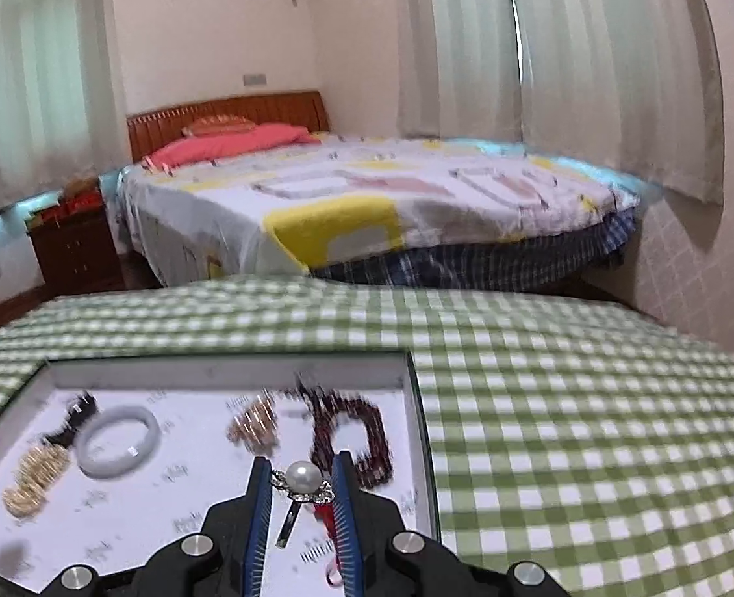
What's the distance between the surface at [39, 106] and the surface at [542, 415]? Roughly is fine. 262 cm
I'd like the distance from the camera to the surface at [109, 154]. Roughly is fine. 188 cm
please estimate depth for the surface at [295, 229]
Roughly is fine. 54 cm
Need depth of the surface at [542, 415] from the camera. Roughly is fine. 27 cm
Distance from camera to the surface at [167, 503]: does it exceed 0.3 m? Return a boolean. false
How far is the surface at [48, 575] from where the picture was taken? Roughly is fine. 13 cm
